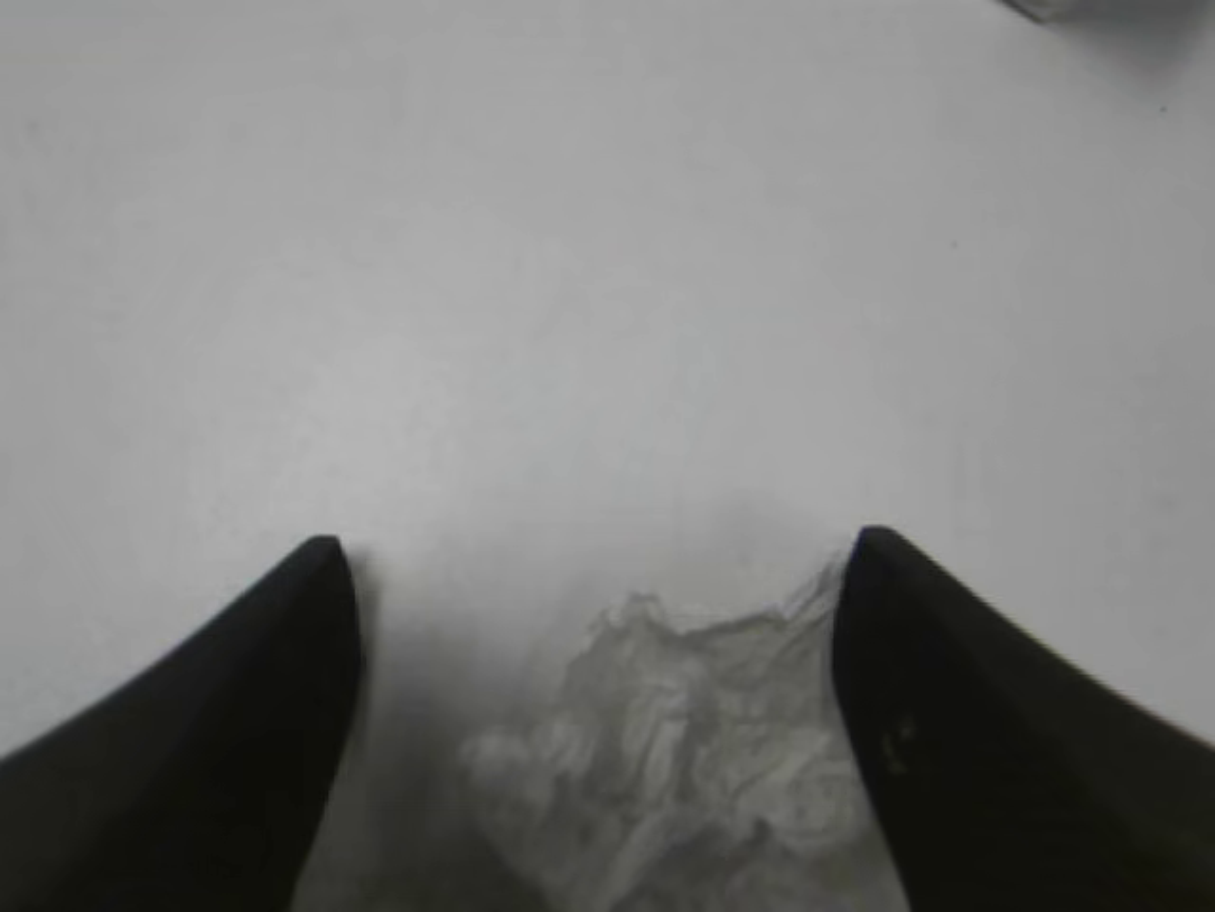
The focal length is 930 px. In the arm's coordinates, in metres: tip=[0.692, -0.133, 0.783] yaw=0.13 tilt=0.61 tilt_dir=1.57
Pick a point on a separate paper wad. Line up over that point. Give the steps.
Separate paper wad: pixel (684, 751)
Spot straight below the gripper: (602, 617)
Error right in the image ≈ 0.008 m
Error up in the image ≈ -0.015 m
Image right, in the arm's axes = (cos(yaw), sin(yaw)) = (cos(0.13), sin(0.13)) = (0.992, 0.130)
Image up, in the arm's axes = (-sin(yaw), cos(yaw)) = (-0.130, 0.992)
Move = error right * image right + error up * image up = 0.008 * (0.992, 0.130) + (-0.015) * (-0.130, 0.992) = (0.010, -0.014) m
Goal = tip + move = (0.692, -0.133) + (0.010, -0.014) = (0.702, -0.147) m
Distance to move = sqrt(0.010^2 + (-0.014)^2) = 0.017 m
Already lined up (within 0.02 m)? 0.017 < 0.02, so yes
